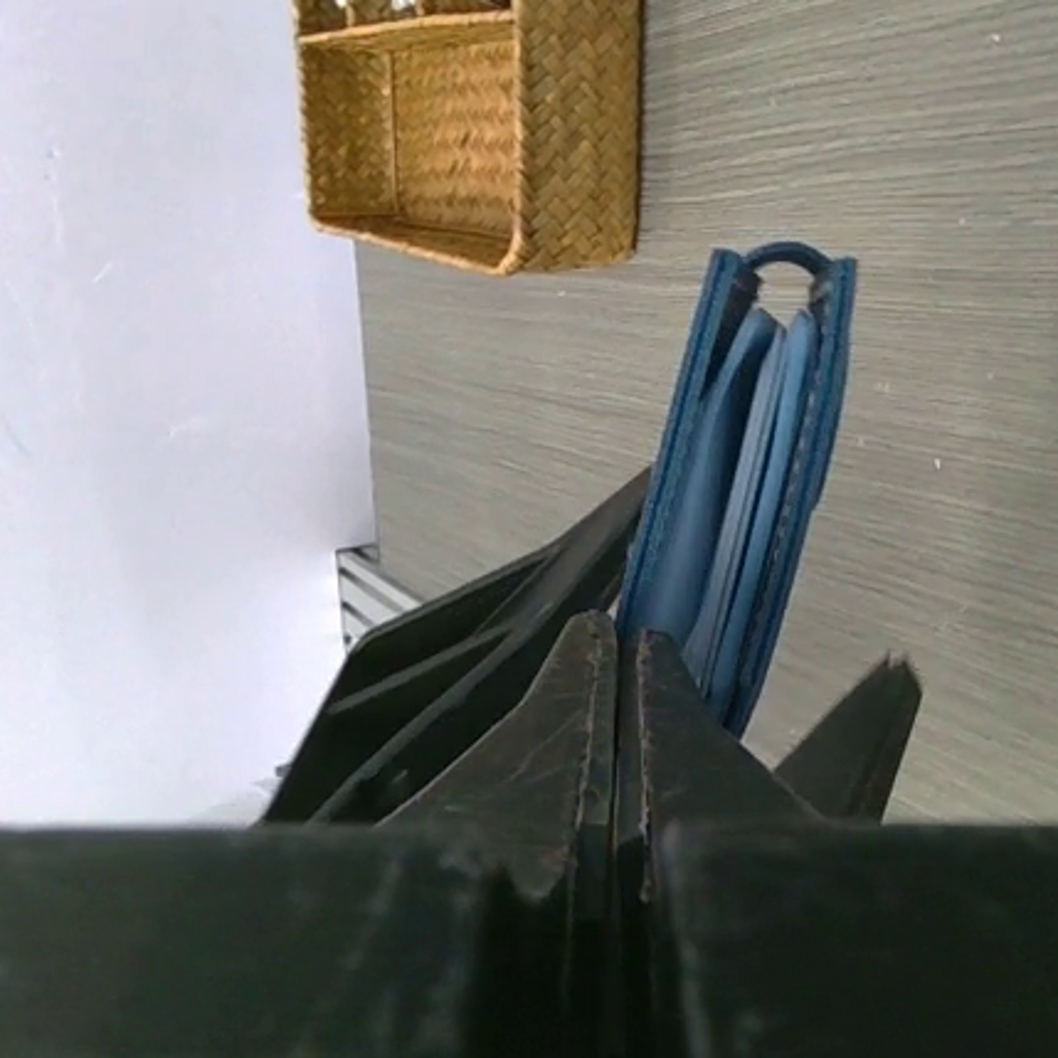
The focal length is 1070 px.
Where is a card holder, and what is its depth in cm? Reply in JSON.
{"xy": [765, 368], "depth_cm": 14.8}
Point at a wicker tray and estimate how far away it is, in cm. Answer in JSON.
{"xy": [467, 97], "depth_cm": 56.8}
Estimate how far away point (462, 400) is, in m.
0.640
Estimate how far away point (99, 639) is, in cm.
76.9
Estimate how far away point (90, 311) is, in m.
0.712
